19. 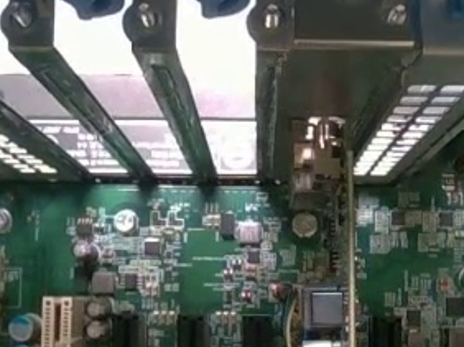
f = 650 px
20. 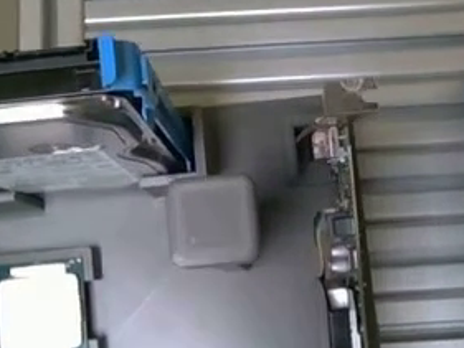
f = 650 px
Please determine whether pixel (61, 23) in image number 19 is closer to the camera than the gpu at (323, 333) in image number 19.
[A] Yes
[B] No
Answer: A
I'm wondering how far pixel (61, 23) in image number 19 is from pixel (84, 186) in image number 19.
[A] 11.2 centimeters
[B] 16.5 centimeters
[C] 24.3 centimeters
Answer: A
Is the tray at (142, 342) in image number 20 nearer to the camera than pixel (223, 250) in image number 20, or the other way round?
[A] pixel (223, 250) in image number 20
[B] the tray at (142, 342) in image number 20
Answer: A
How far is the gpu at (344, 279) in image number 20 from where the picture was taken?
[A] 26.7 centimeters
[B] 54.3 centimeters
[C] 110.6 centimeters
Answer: A
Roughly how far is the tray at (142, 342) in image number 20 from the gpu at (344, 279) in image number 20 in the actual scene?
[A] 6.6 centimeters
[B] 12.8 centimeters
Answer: B
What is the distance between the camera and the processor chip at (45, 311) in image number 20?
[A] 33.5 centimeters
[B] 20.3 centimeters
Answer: A
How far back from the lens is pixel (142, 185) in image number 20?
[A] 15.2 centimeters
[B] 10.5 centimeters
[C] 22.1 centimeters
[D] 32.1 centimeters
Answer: D
